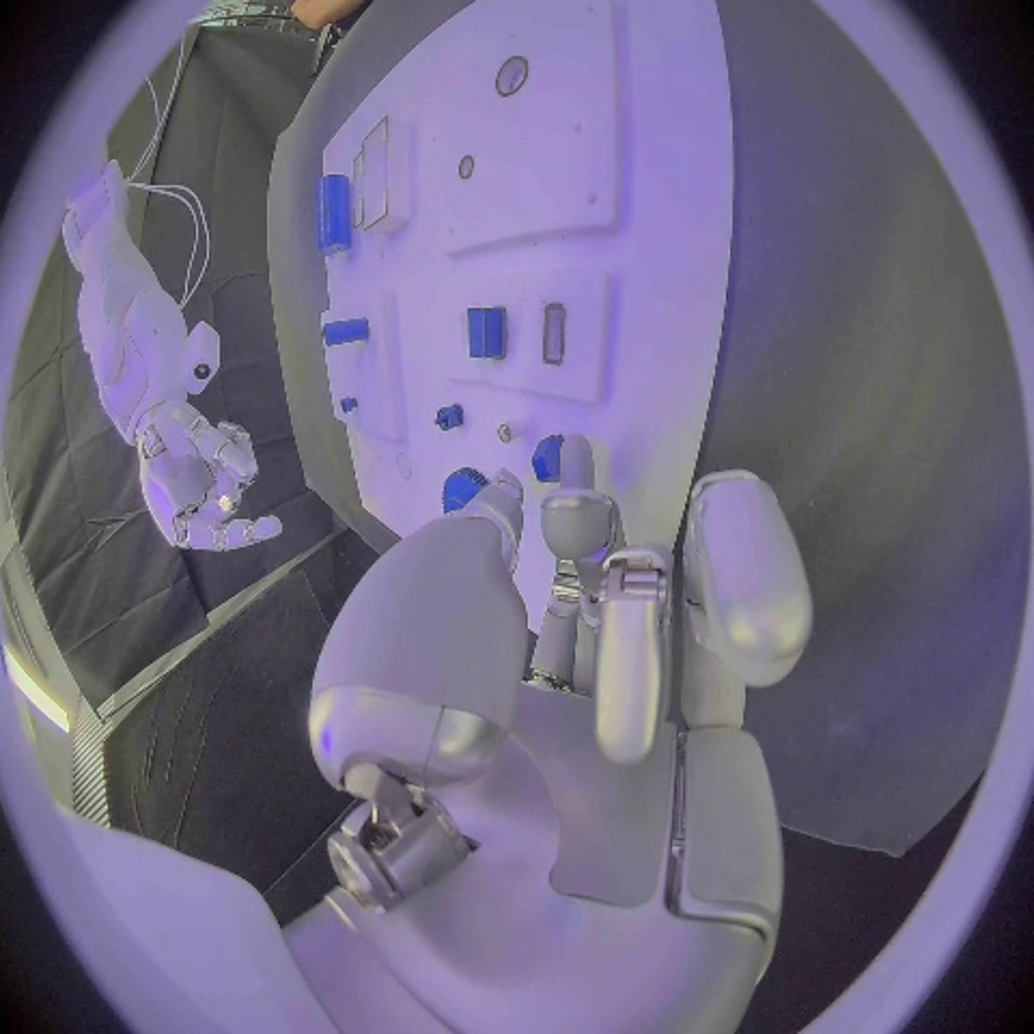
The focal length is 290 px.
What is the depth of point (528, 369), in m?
0.15
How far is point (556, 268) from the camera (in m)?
0.12
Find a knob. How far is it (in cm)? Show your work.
Position in the image: (457, 490)
Opposite edges: (444, 504), (477, 471)
Apparent size = √((477 − 444)² + (504 − 471)²) = 47 px
True size ≈ 3.5 cm
Depth = focal length × true size / apparent size = 290 × 3.5 / 47 = 21.6 cm
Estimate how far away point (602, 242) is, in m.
0.11
